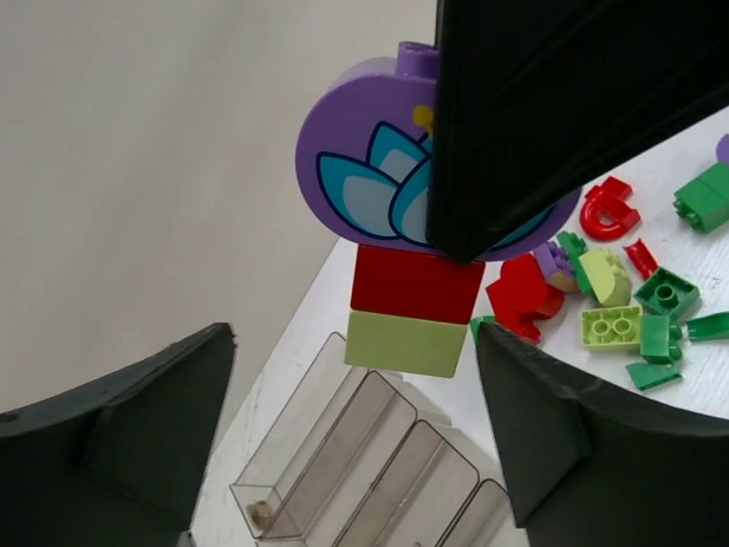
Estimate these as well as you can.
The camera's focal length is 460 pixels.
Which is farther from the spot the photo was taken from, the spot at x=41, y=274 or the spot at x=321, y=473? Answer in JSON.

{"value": "spot at x=321, y=473"}

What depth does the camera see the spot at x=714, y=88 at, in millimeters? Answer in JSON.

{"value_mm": 73}

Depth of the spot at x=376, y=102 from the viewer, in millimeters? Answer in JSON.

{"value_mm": 93}

